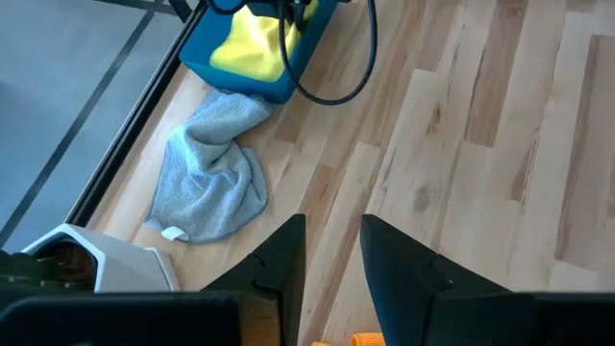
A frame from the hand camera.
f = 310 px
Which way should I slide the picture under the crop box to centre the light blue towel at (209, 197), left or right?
right
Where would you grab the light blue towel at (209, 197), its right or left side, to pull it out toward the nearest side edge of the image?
left
